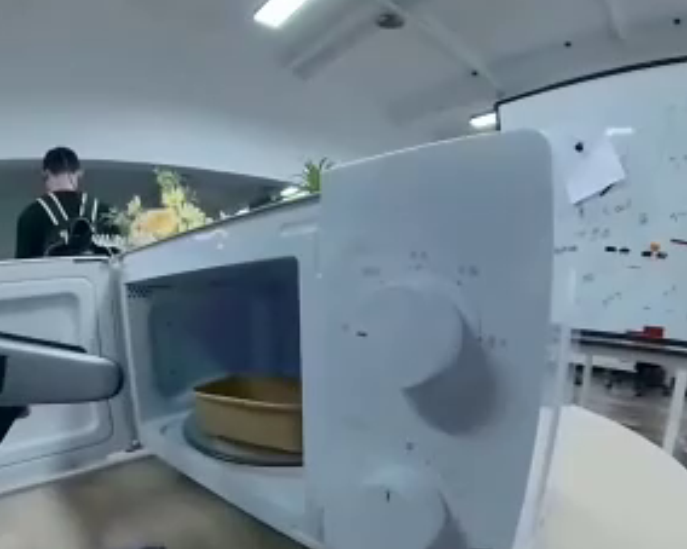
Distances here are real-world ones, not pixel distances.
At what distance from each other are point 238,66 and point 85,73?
53.83 inches

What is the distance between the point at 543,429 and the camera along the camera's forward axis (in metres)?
0.114

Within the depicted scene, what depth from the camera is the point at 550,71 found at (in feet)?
11.930

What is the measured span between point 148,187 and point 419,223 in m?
3.351

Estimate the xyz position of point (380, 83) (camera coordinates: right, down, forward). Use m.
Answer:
(0.436, -2.167, 4.145)

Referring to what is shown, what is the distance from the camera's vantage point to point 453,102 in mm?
4323

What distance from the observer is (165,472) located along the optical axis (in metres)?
0.343

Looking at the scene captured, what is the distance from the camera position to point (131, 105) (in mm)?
2723

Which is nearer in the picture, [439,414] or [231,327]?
[439,414]

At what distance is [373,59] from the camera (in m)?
3.737

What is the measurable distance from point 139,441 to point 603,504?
1.745ft

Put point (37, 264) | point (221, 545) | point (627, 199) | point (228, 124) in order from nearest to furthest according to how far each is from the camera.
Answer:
point (221, 545)
point (37, 264)
point (627, 199)
point (228, 124)

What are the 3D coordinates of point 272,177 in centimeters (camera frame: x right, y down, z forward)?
(-67.7, -95.7, 360.5)

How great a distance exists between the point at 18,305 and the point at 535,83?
4808mm

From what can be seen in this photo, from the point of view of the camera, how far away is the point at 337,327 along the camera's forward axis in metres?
0.162

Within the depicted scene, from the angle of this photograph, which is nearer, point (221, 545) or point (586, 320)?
point (221, 545)

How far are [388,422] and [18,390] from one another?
0.172 m

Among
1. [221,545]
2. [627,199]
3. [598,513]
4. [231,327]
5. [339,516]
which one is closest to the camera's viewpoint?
[339,516]

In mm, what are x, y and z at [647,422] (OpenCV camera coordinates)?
(2536, 1034, 2407)

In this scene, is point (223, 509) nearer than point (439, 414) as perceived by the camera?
No

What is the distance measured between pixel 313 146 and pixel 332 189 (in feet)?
13.125

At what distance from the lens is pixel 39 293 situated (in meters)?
0.318

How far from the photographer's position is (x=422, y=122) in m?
4.728
